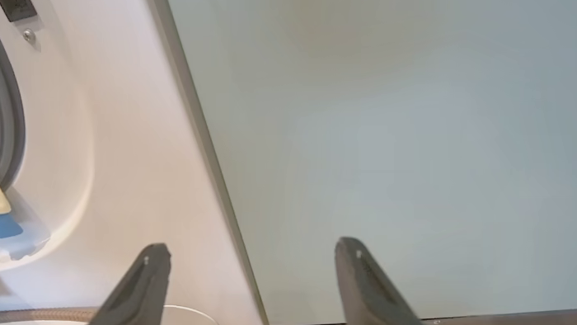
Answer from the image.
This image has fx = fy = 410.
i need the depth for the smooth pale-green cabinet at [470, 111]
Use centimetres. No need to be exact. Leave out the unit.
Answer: 31
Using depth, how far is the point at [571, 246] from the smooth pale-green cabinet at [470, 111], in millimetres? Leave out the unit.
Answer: 202
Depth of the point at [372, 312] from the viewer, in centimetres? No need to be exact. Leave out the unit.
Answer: 8
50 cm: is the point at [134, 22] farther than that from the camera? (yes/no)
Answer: No.
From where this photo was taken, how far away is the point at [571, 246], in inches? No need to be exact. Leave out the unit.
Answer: 16
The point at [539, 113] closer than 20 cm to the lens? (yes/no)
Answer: No.
